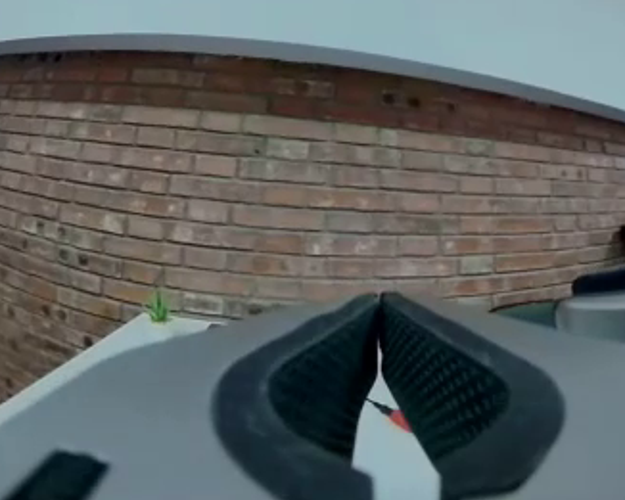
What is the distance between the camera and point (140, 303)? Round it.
About 76 cm from the camera.
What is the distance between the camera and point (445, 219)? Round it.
About 73 cm from the camera.
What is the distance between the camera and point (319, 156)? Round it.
About 70 cm from the camera.
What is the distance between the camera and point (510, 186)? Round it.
About 71 cm from the camera.
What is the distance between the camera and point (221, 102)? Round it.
About 69 cm from the camera.
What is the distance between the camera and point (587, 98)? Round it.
About 54 cm from the camera.
